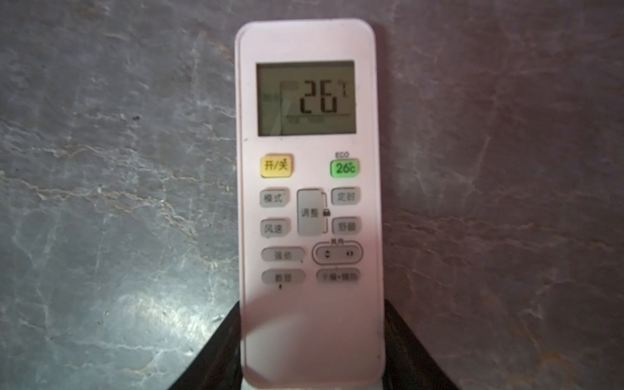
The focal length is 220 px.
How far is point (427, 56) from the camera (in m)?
0.101
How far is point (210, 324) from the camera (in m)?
0.099
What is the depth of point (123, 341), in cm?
10.0
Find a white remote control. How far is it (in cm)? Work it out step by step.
Location: (306, 69)
Endpoints: (238, 205), (380, 201)
Apparent size = √((380 − 238)² + (205 − 201)²) = 142 px
Physical size ≈ 5.4 cm
Depth = focal length × physical size / apparent size = 220 × 5.4 / 142 = 8.4 cm
